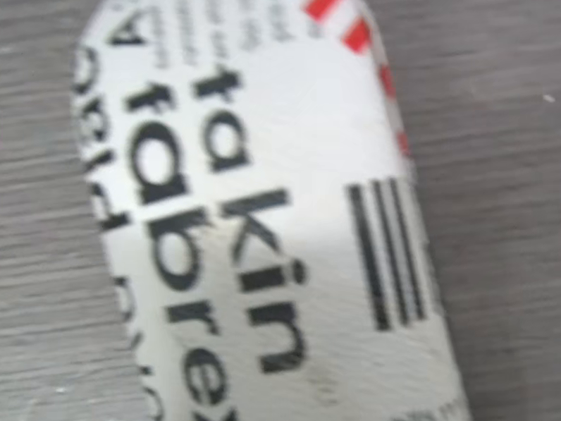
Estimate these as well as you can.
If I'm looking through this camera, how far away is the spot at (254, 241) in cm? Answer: 7.6 cm or so.
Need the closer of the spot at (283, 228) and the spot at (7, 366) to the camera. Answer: That's the spot at (283, 228).
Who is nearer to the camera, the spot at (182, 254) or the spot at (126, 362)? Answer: The spot at (182, 254) is the nearer one.
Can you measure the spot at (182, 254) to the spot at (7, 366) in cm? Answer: Close to 7.6 cm.
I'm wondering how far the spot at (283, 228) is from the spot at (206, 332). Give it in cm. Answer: About 2.0 cm apart.
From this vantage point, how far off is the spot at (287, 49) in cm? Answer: Approximately 7.9 cm.
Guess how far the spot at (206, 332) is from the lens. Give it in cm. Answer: It's about 7.8 cm away.
